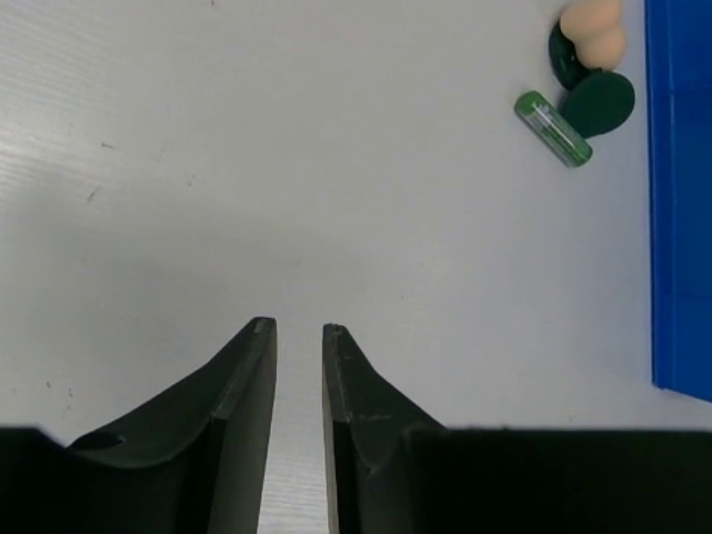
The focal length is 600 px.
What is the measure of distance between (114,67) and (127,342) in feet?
0.462

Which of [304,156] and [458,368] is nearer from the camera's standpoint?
[304,156]

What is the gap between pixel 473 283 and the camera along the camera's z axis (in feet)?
1.371

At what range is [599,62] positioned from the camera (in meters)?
0.419

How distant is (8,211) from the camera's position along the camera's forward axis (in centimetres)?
27.2

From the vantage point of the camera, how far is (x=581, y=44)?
41.7 cm

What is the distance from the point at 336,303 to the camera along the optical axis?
36.5 centimetres

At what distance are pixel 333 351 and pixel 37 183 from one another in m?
0.225

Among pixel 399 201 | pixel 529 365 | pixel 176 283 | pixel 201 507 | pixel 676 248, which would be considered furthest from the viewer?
pixel 676 248

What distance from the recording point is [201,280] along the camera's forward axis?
32.2 cm

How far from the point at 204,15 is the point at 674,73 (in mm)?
359

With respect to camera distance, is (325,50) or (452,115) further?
(452,115)

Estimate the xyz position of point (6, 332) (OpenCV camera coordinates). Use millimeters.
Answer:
(-169, 32, 276)

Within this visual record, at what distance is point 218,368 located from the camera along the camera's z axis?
0.350 ft

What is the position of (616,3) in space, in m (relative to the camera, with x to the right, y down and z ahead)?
(0.171, -0.174, 0.400)

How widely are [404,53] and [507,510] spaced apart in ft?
1.219

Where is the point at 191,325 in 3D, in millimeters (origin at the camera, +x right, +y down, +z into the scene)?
(-91, 32, 321)

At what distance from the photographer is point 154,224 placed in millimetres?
307

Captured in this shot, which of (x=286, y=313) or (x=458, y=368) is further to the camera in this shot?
(x=458, y=368)

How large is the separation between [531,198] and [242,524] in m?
0.376

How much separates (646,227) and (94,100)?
431 millimetres

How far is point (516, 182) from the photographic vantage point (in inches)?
16.87

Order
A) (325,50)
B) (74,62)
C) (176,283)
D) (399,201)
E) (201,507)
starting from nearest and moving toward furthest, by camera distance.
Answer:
1. (201,507)
2. (74,62)
3. (176,283)
4. (325,50)
5. (399,201)
